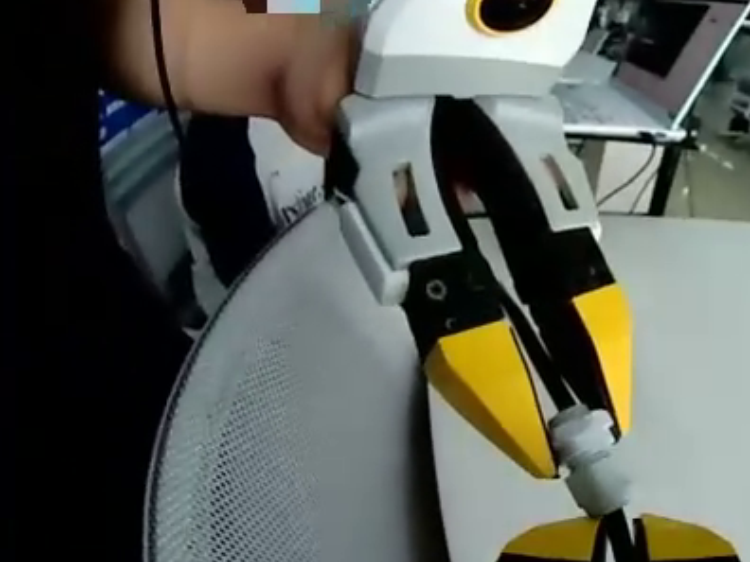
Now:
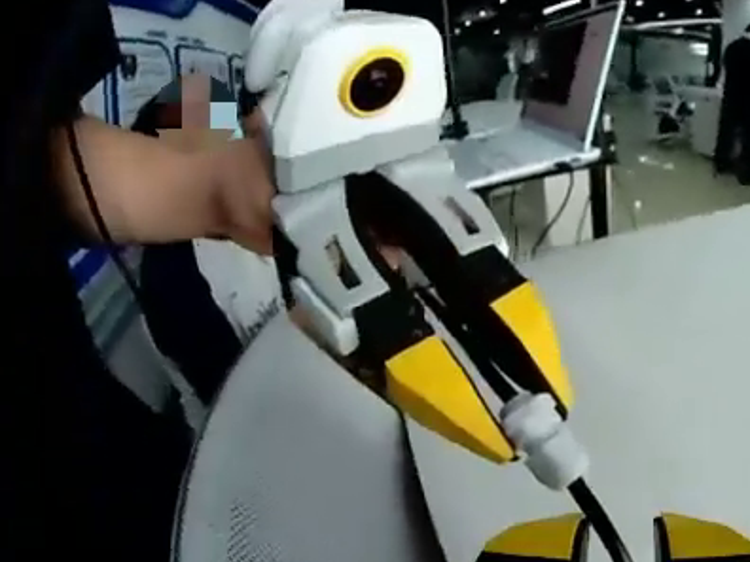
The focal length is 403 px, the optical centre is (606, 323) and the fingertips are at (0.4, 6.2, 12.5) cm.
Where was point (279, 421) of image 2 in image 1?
[297, 322]
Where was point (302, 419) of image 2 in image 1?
[321, 325]
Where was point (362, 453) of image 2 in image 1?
[375, 375]
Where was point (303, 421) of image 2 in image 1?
[323, 328]
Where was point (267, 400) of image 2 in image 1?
[290, 298]
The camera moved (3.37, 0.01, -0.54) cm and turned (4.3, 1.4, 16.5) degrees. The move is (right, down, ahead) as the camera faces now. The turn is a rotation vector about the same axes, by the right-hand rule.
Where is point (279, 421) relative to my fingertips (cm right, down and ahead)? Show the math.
Match in image 1: (297, 322)
Lens distortion: too large to triangulate
Depth ≈ 21.0 cm
Right of the camera ≈ -23.4 cm
Down from the camera ≈ 7.0 cm
Offset = (right, down, depth) - fingertips = (-23.4, 7.0, 21.0) - (0.4, 6.2, 12.5) = (-23.8, 0.8, 8.5) cm
Between the fingers? no
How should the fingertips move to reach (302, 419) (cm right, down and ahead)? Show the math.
Match in image 1: (321, 325)
Lens distortion: too large to triangulate
Depth ≈ 23.4 cm
Right of the camera ≈ -23.1 cm
Down from the camera ≈ 7.3 cm
Offset = (right, down, depth) - fingertips = (-23.1, 7.3, 23.4) - (0.4, 6.2, 12.5) = (-23.5, 1.1, 10.9) cm
Between the fingers? no
